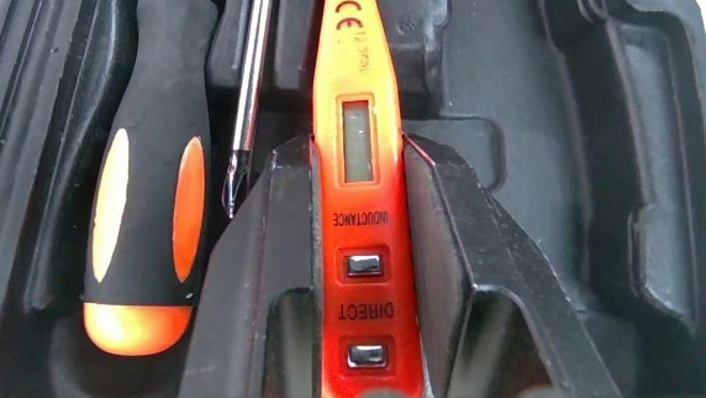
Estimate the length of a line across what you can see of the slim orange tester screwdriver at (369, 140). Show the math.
Physical size ≈ 1.6 cm
Endpoints: (315, 143), (401, 139)
Size in the image = √((401 − 315)² + (143 − 139)²) = 86 px
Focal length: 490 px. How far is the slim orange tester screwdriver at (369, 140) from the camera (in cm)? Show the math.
Distance from the camera = focal length × physical size / size in the image = 490 × 1.6 / 86 = 9.1 cm
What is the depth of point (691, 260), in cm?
9.1
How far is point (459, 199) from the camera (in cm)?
7.1
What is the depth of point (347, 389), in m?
0.08
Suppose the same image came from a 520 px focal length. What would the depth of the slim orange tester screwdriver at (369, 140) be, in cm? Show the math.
Distance from the camera = focal length × physical size / size in the image = 520 × 1.6 / 86 = 9.7 cm
